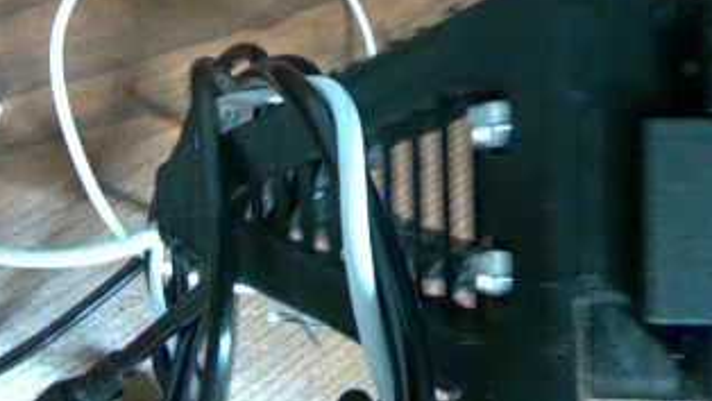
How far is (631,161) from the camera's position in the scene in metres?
0.093

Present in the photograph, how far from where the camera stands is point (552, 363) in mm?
97

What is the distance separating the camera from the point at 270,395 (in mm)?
270

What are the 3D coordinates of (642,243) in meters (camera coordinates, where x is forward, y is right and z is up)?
(0.093, 0.037, -0.006)

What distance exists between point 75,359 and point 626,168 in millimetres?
187

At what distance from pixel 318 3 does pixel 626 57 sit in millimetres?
186

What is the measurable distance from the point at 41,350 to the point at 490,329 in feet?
0.537

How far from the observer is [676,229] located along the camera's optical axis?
9.0 centimetres

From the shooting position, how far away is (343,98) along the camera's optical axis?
11.0 centimetres

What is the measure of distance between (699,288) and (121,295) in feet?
0.610

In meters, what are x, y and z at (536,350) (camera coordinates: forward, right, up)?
(0.099, 0.024, -0.020)

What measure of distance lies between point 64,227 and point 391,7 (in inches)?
5.58

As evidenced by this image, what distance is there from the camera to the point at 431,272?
0.385ft

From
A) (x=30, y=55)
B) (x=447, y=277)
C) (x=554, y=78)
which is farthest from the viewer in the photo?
(x=30, y=55)

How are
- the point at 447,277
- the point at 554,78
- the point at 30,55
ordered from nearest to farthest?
1. the point at 554,78
2. the point at 447,277
3. the point at 30,55

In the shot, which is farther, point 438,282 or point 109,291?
point 109,291

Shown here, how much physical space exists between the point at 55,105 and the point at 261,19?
0.239 feet

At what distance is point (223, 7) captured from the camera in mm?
244

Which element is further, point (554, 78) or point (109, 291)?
point (109, 291)

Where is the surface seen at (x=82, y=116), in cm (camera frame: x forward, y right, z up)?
(22.3, -8.0, 2.5)

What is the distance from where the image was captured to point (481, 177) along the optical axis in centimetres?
10.4

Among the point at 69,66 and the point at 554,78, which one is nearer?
the point at 554,78

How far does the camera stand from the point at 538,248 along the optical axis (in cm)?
9.7
